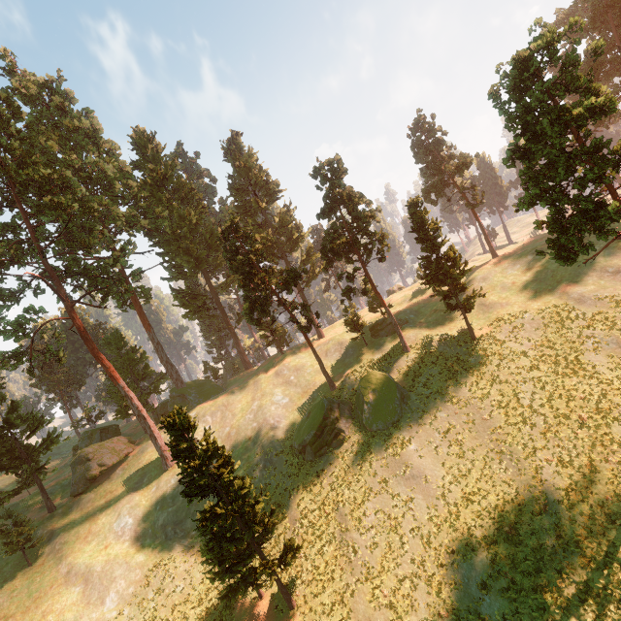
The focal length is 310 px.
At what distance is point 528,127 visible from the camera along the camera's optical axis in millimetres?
18750

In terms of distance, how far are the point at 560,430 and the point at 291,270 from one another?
26.9 m

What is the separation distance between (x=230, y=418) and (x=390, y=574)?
28.1 metres

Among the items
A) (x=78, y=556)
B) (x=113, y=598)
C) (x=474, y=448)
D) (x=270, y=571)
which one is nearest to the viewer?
(x=270, y=571)

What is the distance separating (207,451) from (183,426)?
235cm

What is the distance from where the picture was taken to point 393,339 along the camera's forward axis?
132 feet

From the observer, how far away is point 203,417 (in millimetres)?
45406

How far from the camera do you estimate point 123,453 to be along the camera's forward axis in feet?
145

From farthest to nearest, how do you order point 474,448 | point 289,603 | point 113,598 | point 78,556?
point 78,556
point 113,598
point 474,448
point 289,603

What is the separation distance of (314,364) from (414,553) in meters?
27.3

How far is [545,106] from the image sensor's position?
17.8 meters

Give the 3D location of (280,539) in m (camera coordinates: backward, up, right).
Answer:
(-27.41, -20.25, -2.61)

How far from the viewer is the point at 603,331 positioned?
2655 cm

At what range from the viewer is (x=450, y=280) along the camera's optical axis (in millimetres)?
30953

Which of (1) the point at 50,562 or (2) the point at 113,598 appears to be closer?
(2) the point at 113,598

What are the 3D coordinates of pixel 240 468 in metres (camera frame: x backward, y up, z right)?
(-35.91, -18.23, -8.14)

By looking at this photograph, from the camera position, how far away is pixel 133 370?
60500mm

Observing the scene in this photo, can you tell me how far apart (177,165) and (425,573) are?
224ft

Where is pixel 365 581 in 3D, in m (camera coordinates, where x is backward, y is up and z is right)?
(-21.05, -18.38, 3.72)

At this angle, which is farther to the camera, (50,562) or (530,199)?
(50,562)

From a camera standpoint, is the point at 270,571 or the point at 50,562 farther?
the point at 50,562

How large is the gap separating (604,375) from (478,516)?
14746mm

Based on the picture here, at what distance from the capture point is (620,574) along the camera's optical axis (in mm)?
16016
